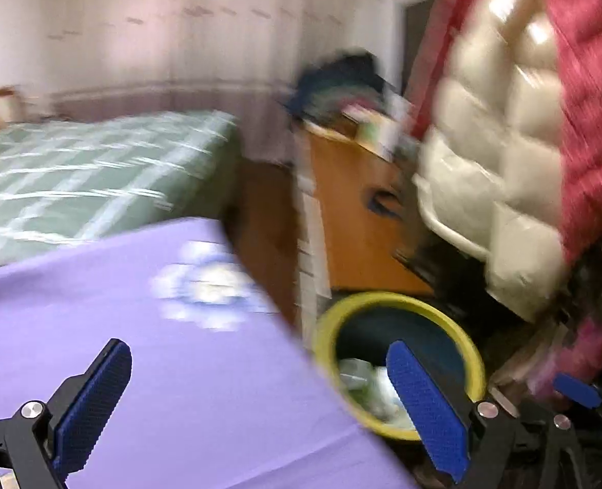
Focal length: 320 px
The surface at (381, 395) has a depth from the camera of 16.3 in.
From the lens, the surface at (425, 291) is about 26.8 in away.
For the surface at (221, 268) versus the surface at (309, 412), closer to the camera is the surface at (309, 412).
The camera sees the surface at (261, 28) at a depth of 89.4 in.
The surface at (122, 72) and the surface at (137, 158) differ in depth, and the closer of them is the surface at (137, 158).
